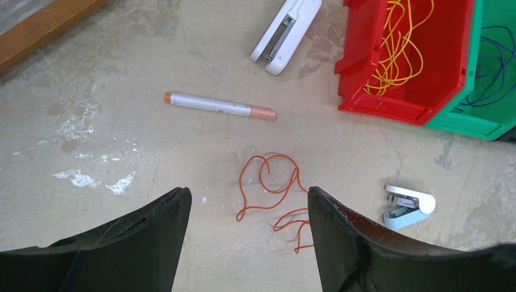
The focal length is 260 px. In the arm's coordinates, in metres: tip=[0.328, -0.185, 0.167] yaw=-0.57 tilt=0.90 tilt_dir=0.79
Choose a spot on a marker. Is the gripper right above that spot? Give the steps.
Marker: at (179, 100)
Where the gripper would land: (219, 175)
Gap right in the image ≈ -0.044 m
Gap up in the image ≈ 0.081 m
Image right, in the arm's axes = (cos(yaw), sin(yaw)) = (cos(-0.57), sin(-0.57)) = (0.842, -0.540)
Image up, in the arm's axes = (-sin(yaw), cos(yaw)) = (0.540, 0.842)
Move = gap right × image right + gap up × image up = -0.044 × (0.842, -0.540) + 0.081 × (0.540, 0.842) = (0.007, 0.092) m
Target = tip + move = (0.328, -0.185) + (0.007, 0.092) = (0.335, -0.093) m
Length of the move = √(0.007² + 0.092²) = 0.092 m
Lined up (within 0.02 m)? 0.092 ≥ 0.02, so no
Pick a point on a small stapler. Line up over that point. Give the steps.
Small stapler: at (280, 41)
Where the gripper would land: (219, 175)
Gap right in the image ≈ 0.063 m
Gap up in the image ≈ 0.150 m
Image right, in the arm's axes = (cos(yaw), sin(yaw)) = (cos(-0.57), sin(-0.57)) = (0.842, -0.540)
Image up, in the arm's axes = (-sin(yaw), cos(yaw)) = (0.540, 0.842)
Move = gap right × image right + gap up × image up = 0.063 × (0.842, -0.540) + 0.150 × (0.540, 0.842) = (0.134, 0.092) m
Target = tip + move = (0.328, -0.185) + (0.134, 0.092) = (0.462, -0.093) m
Length of the move = √(0.134² + 0.092²) = 0.163 m
Lined up before the move (within 0.02 m)? 0.163 ≥ 0.02, so no
